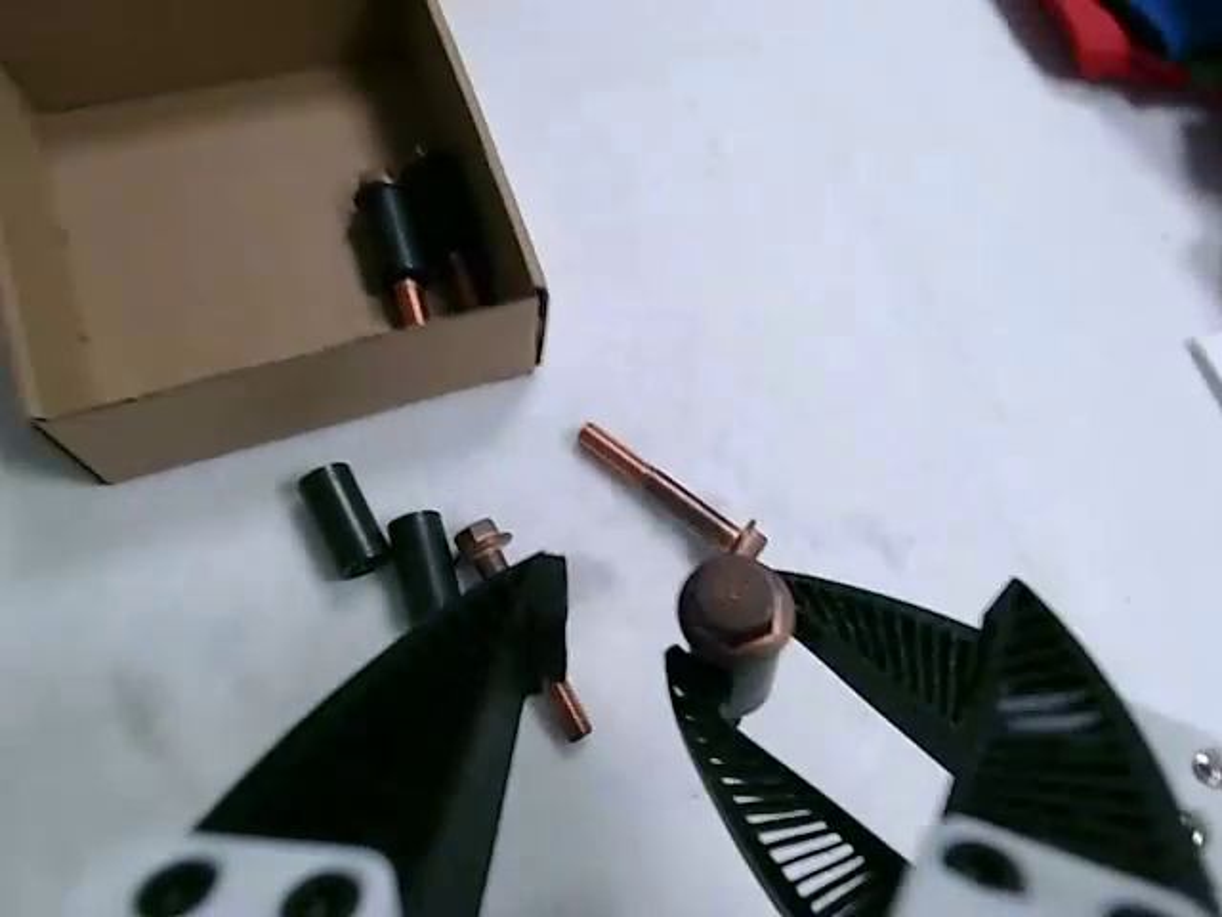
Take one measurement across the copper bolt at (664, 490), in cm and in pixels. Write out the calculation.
Physical size ≈ 7.3 cm
Opposite edges: (579, 438), (762, 550)
Apparent size = sqrt((762 - 579)^2 + (550 - 438)^2) = 215 px
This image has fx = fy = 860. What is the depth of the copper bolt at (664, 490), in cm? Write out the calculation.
Distance = focal length * physical size / apparent size = 860 * 7.3 / 215 = 29.2 cm
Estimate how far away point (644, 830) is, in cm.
26.5
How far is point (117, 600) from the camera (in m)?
0.27
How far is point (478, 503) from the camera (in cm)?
29.5
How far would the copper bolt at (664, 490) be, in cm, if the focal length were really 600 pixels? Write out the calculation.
Distance = focal length * physical size / apparent size = 600 * 7.3 / 215 = 20.4 cm
